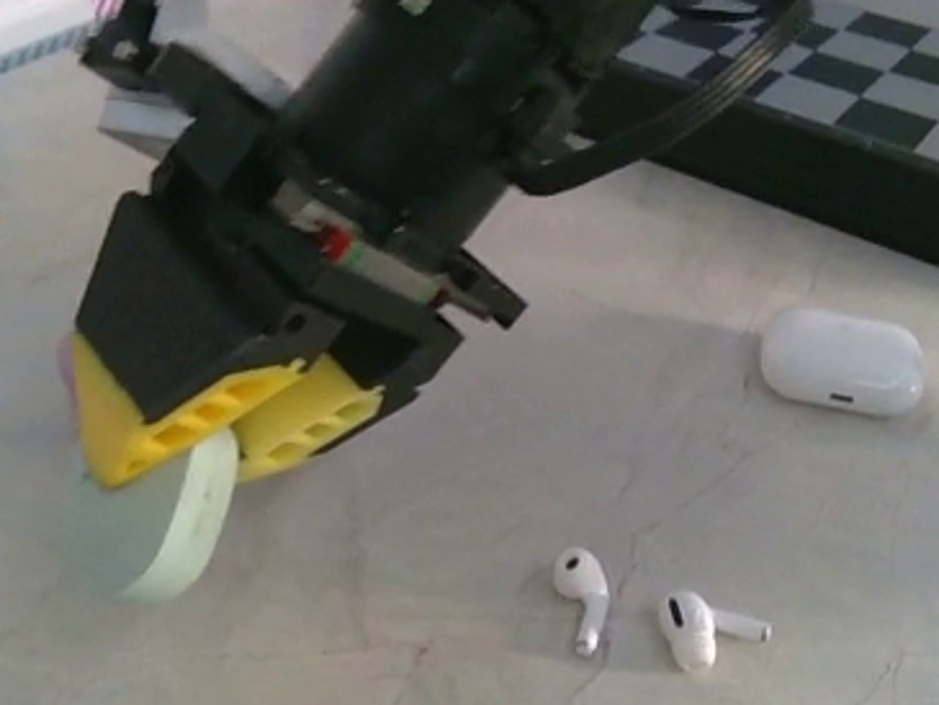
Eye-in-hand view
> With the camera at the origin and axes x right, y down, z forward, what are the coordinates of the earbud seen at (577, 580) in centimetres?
(3.8, 6.0, 30.3)
